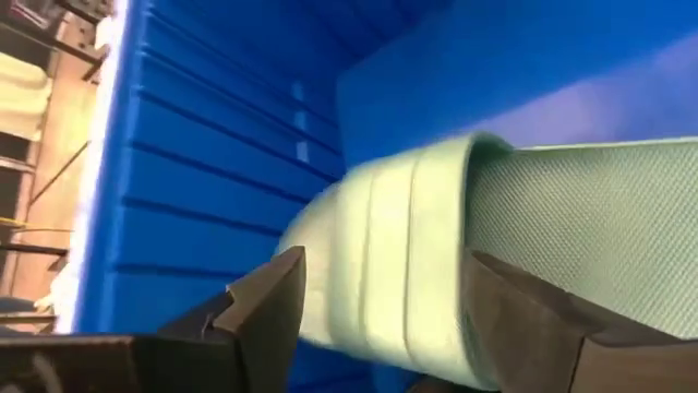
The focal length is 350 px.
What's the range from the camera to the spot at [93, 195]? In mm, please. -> 163 mm.
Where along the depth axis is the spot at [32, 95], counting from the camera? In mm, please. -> 4046 mm.
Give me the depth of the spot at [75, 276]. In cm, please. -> 15 cm.
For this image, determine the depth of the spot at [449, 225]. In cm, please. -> 13 cm.
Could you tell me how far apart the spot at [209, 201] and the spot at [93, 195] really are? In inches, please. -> 2 in.
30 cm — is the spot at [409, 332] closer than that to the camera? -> Yep.
